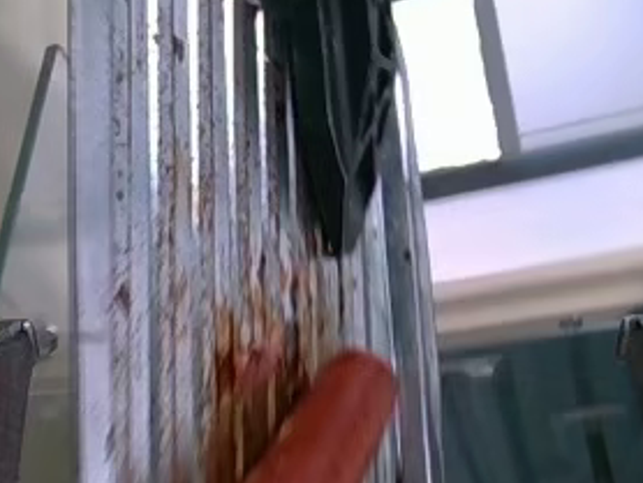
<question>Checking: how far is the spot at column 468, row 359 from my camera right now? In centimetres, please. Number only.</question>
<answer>35.6</answer>
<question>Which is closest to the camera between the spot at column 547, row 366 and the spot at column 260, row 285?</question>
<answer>spot at column 260, row 285</answer>
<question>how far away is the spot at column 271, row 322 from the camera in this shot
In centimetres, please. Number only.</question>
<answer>14.8</answer>
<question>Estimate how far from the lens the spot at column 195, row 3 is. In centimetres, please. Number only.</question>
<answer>13.8</answer>
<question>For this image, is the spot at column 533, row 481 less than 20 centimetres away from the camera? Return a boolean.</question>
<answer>False</answer>
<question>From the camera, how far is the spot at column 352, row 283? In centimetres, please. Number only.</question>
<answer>18.6</answer>
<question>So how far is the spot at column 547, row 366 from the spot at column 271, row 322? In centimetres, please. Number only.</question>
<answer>23.0</answer>
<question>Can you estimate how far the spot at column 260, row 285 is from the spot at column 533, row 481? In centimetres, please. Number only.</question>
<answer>28.3</answer>
